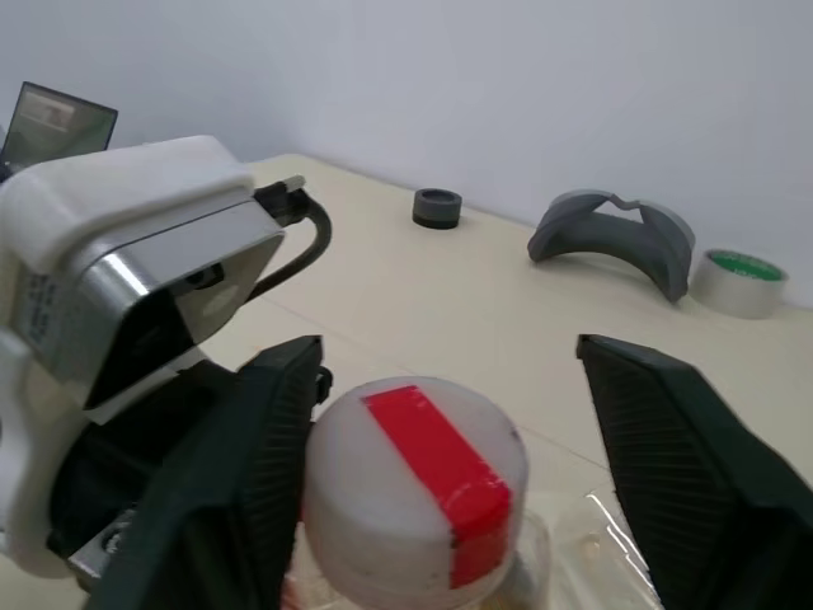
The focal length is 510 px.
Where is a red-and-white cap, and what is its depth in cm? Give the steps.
Location: (414, 483)
Endpoints: (304, 493), (526, 493)
Apparent span = 526 - 304 = 222 px
Real span: about 3.6 cm
Distance = focal length * real span / apparent span = 510 * 3.6 / 222 = 8.3 cm
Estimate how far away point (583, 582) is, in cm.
24.0
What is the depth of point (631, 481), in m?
0.080
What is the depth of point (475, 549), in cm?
7.6
